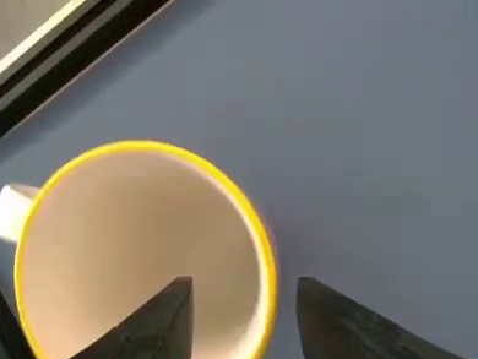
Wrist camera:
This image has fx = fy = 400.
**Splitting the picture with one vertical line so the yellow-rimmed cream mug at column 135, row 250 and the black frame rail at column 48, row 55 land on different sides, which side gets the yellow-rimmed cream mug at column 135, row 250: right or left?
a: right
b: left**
a

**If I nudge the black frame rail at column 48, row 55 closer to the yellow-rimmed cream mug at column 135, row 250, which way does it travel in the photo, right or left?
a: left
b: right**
b

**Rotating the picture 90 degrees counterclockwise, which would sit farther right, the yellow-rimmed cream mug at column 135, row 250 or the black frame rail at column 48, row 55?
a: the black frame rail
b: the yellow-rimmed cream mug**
b

